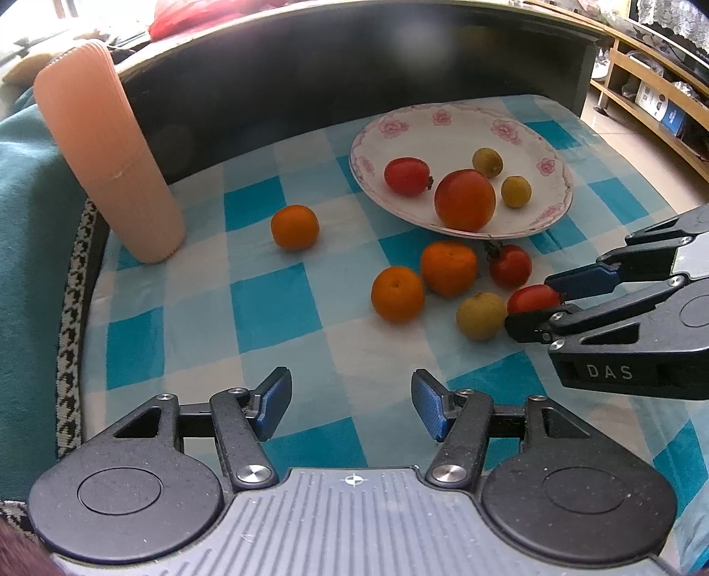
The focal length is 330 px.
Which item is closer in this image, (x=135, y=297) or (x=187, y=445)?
(x=187, y=445)

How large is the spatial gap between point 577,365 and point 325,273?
0.163m

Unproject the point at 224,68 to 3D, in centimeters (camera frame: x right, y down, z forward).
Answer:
(-11.2, -20.0, 22.0)

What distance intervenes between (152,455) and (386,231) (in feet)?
0.684

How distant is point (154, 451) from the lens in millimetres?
62

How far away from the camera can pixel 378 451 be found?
15.8 centimetres

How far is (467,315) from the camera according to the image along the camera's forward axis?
17.7cm

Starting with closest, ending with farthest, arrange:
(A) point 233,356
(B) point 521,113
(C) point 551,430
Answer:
(C) point 551,430 < (A) point 233,356 < (B) point 521,113

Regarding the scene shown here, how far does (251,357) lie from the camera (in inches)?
7.57

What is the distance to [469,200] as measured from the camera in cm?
19.7

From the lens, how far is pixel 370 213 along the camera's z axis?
0.249 meters

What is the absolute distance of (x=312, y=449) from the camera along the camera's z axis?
6.35 inches

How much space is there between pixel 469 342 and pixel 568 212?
0.160 metres

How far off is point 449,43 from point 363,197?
0.200m

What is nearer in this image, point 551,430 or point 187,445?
point 551,430

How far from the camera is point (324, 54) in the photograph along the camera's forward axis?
9.40 inches

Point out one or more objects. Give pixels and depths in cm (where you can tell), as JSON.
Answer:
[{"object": "teal cloth", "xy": [26, 222]}, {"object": "tall pink ribbed cup", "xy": [106, 155], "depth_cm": 15.3}, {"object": "dark raised wall", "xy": [355, 67], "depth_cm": 25.9}, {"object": "flowered white plate", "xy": [443, 114], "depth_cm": 27.8}, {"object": "oblong tomato", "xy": [532, 297], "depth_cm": 17.1}]

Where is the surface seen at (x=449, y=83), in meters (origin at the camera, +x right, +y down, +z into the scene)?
(0.105, -0.237, 0.298)
